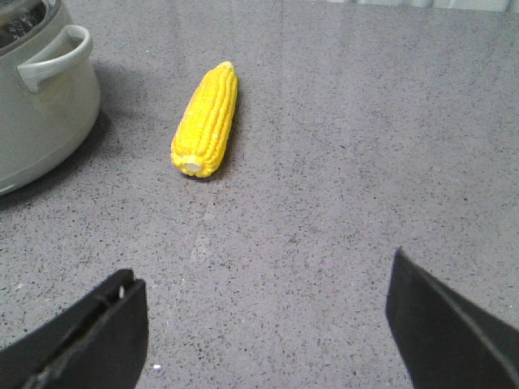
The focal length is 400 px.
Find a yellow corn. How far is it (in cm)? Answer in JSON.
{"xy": [199, 143], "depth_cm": 36.8}
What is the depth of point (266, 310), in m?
0.303
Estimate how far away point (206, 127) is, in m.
0.382
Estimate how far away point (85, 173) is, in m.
0.404
